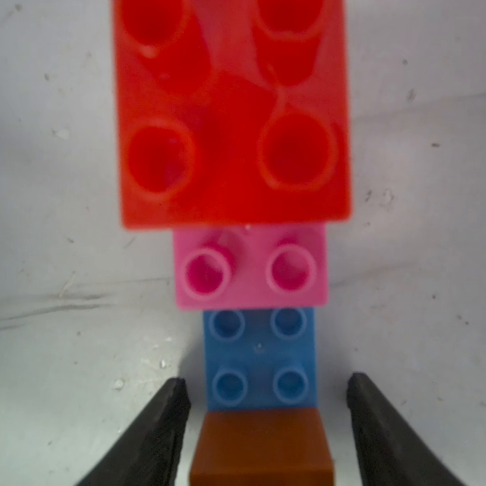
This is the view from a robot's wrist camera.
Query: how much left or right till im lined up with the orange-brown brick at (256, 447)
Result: 0.2 cm to the left
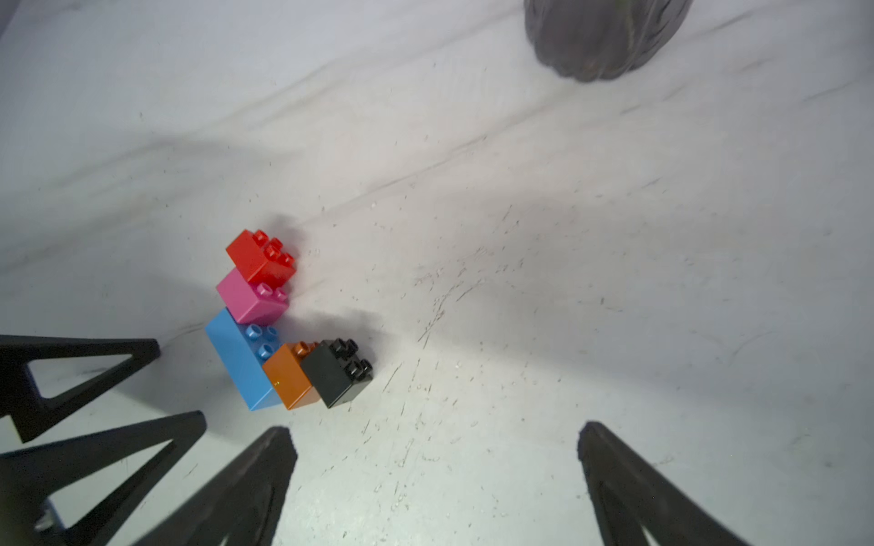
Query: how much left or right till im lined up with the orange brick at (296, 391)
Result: 8.0 cm to the left
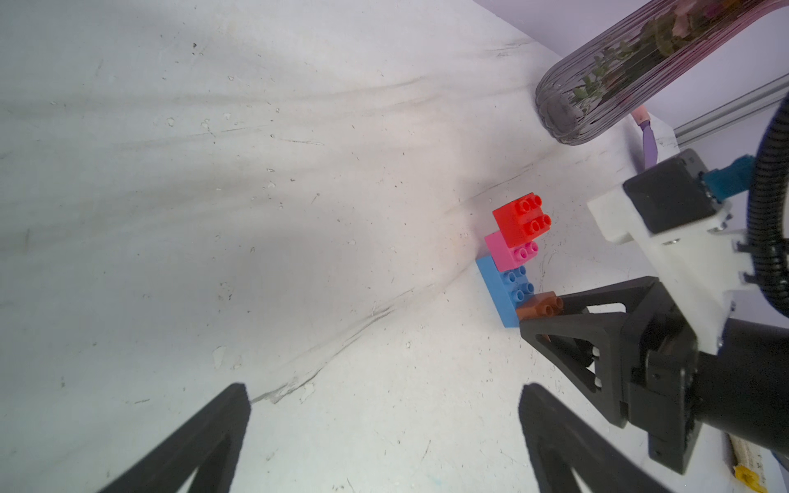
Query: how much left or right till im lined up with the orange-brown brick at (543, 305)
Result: 12.9 cm to the right
